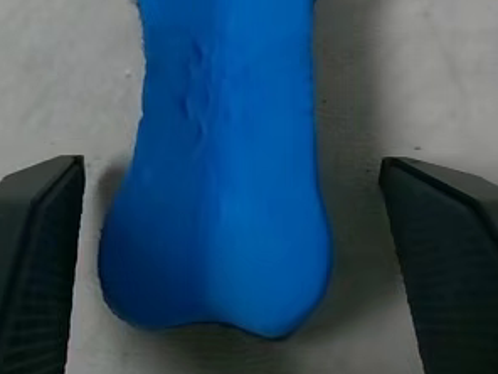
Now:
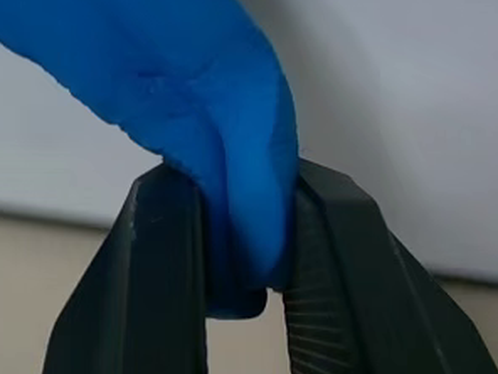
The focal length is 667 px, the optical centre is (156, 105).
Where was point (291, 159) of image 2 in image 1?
on the gripper
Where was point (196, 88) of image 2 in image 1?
moved
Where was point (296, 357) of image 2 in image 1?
on the gripper
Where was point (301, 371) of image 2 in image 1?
on the gripper
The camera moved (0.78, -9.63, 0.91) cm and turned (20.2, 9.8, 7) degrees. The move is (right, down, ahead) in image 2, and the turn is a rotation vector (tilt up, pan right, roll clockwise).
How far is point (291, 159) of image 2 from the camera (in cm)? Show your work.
In image 1: it moves with the camera, so can't triangulate
Depth by eye ≈ 8.7 cm
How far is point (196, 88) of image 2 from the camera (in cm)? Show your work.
In image 1: it moved, so can't triangulate
Depth by eye ≈ 9.4 cm
